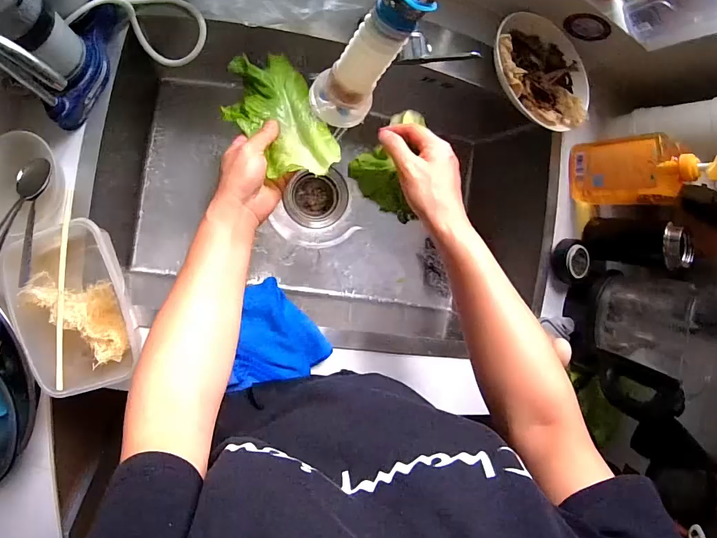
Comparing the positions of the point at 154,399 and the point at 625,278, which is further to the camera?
the point at 625,278

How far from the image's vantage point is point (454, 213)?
14.89 inches

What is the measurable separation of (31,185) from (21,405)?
246 mm

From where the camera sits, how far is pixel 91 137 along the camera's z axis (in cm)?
39.3

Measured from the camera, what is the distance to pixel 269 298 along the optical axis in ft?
1.50

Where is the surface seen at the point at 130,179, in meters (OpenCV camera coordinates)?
(-0.340, -0.142, 0.568)

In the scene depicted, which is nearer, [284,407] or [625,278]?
[284,407]

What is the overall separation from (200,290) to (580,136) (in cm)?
63.2

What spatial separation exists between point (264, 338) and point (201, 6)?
1.294 ft

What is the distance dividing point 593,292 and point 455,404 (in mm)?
273

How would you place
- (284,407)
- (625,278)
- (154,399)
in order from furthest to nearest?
1. (625,278)
2. (284,407)
3. (154,399)

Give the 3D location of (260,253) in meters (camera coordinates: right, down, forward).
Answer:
(-0.157, -0.026, 0.672)

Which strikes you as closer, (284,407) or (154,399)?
(154,399)

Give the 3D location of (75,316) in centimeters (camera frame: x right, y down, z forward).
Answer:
(-27.1, 4.3, 34.3)

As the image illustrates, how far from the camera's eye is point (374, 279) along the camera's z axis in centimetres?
73.2

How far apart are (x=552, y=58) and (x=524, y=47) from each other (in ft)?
0.20

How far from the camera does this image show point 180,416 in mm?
278

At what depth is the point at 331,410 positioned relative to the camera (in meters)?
0.34

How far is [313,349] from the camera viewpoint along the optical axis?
1.575ft

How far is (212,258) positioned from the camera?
353mm

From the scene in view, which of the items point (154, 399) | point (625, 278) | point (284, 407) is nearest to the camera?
point (154, 399)

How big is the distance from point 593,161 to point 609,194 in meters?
0.06

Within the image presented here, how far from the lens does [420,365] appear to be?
1.760 feet
